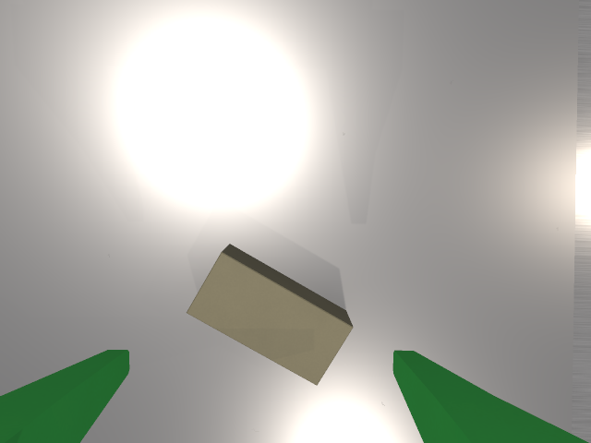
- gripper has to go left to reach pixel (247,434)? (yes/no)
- yes
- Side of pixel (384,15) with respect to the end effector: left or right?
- I'd say right.
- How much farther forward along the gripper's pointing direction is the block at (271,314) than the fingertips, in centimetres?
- 2.7 cm along the approach axis.
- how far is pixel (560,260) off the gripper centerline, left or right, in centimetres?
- 14.2 cm to the right.
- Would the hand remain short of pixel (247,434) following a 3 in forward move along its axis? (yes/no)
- no
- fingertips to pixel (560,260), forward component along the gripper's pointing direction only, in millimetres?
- 49 mm.
